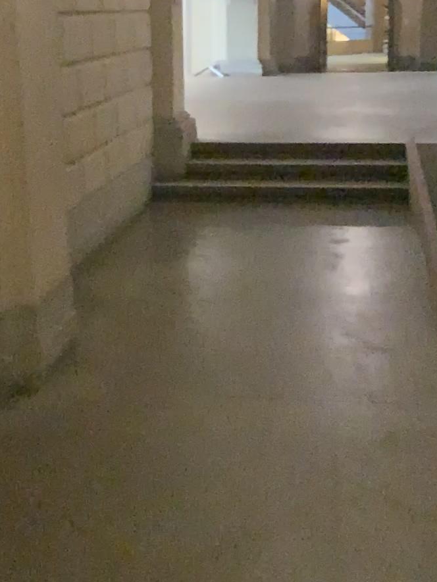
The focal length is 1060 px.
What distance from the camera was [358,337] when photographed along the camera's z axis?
487 cm

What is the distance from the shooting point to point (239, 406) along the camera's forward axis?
4.09 metres

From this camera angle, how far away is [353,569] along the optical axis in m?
2.89

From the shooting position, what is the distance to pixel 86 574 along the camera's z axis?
2.86 m

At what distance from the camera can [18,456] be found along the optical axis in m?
3.62

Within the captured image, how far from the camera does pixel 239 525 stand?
314 centimetres

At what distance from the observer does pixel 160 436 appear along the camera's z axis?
150 inches

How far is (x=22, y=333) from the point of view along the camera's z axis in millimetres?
4235
